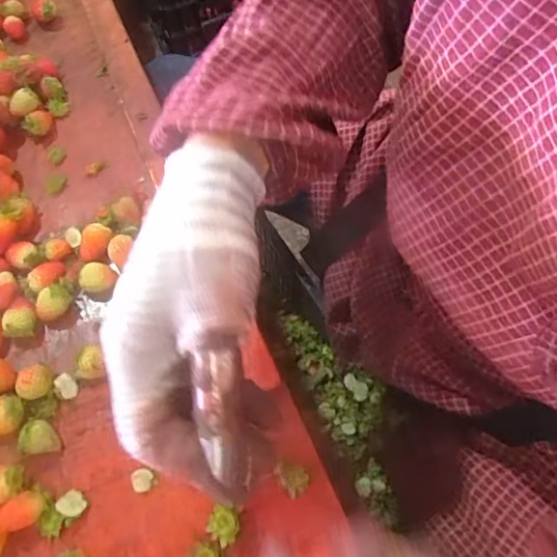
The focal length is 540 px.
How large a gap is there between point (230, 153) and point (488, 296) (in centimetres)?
17.1

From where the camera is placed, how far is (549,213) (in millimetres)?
248

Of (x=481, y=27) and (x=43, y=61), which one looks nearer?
(x=481, y=27)

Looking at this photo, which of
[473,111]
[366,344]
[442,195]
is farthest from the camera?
[366,344]

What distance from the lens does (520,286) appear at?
0.998 feet

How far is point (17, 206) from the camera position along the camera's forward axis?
1.307ft

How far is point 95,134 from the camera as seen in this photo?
45.2 cm

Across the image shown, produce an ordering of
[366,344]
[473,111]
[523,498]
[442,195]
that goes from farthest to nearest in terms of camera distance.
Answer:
[366,344]
[523,498]
[442,195]
[473,111]

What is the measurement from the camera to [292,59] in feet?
0.897

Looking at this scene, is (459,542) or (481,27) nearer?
(481,27)

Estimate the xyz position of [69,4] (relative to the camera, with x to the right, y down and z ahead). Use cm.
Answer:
(-22.6, -29.6, 52.3)

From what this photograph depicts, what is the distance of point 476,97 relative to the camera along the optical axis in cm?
25.8

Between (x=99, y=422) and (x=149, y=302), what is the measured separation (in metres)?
0.172

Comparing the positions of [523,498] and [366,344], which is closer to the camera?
[523,498]

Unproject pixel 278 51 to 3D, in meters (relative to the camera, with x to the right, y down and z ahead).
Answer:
(0.000, -0.120, 0.270)

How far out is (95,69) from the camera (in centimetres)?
48.4

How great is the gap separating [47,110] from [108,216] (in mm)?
140

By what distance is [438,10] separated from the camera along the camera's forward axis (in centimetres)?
24.2

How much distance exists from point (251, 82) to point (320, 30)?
0.189ft

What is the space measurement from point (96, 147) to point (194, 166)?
25.0cm

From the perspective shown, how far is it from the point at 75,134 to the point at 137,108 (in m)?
0.064

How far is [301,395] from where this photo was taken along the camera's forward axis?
26.87 inches

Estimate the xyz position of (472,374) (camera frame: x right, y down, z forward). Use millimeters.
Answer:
(145, 67, 453)
